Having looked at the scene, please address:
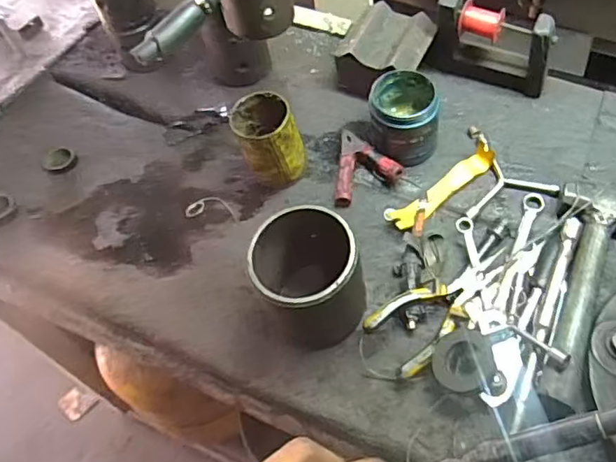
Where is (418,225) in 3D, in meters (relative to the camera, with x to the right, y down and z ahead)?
(0.141, -0.009, 0.695)

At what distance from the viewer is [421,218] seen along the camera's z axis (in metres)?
0.699

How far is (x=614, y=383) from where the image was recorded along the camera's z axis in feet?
1.812

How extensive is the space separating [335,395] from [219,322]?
165mm

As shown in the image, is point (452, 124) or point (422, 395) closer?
point (422, 395)

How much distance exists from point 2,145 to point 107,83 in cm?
16.9

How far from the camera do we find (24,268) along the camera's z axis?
79.3 cm

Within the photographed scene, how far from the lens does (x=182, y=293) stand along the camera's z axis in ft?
2.379

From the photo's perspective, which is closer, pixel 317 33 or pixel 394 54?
pixel 394 54

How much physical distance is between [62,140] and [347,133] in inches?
17.49

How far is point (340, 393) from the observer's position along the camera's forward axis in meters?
0.635

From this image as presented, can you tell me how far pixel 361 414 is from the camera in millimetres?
609

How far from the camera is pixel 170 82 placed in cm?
92.9

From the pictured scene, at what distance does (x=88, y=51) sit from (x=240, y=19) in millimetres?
428

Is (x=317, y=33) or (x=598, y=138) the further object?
(x=317, y=33)

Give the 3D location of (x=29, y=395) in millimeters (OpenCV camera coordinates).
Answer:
(-663, 383, 1591)

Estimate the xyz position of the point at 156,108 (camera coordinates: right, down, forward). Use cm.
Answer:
(-22.9, -19.7, 90.6)

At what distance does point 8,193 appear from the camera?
84.8cm

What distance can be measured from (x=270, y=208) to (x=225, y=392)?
22.7 cm

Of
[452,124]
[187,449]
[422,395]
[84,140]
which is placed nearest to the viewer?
[422,395]

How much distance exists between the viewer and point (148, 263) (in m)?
0.765

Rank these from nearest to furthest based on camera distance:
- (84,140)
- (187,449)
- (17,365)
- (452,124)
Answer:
(452,124) < (84,140) < (187,449) < (17,365)

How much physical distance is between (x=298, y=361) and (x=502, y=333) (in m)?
0.225
